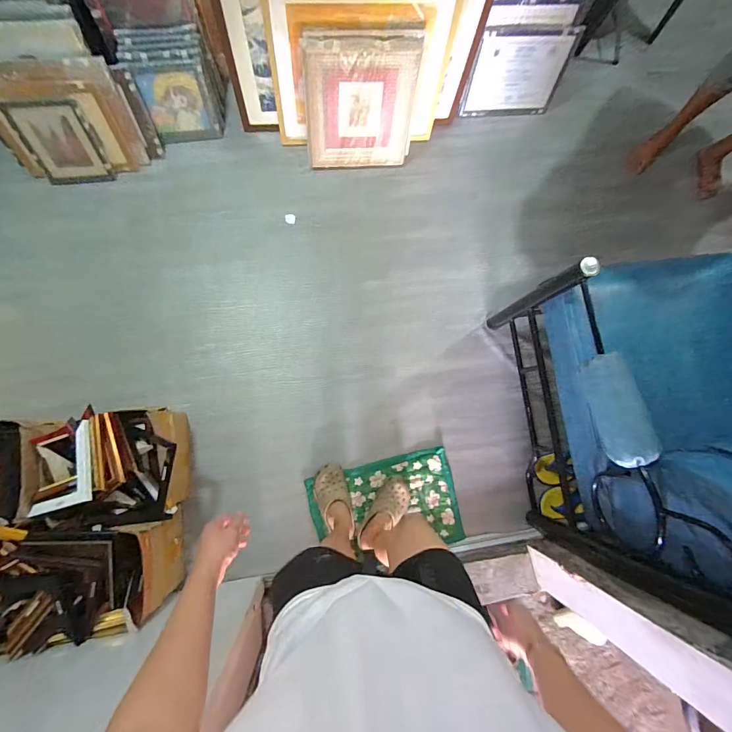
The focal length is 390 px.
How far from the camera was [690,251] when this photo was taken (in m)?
1.616

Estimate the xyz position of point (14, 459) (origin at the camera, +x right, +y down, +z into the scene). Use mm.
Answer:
(-888, 237, 988)

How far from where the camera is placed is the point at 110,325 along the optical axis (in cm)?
138.7

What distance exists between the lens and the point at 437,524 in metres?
1.357

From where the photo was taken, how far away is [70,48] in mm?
1164

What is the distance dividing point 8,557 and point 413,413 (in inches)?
45.94

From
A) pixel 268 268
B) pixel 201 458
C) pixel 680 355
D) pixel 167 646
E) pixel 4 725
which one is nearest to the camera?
pixel 167 646

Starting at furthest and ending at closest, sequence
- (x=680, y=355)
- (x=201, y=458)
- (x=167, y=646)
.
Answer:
(x=201, y=458) > (x=680, y=355) > (x=167, y=646)

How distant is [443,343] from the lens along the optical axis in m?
1.417

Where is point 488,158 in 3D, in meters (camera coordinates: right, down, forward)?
(0.466, -0.792, 1.491)

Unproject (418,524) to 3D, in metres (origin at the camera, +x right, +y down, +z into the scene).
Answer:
(0.116, 0.346, 0.854)

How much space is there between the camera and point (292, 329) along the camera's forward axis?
4.609 feet

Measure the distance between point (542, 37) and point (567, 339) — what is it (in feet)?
3.759

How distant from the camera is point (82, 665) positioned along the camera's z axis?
0.931 m

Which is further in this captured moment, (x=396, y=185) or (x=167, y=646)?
(x=396, y=185)

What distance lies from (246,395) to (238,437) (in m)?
0.144

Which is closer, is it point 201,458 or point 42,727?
point 42,727

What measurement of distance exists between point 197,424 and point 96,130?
3.401 feet

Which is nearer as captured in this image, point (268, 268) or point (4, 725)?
point (4, 725)

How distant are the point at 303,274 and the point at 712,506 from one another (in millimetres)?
1304

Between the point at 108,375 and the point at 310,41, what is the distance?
1.241 metres

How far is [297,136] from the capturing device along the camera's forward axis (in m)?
1.466

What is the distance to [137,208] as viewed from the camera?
4.843ft
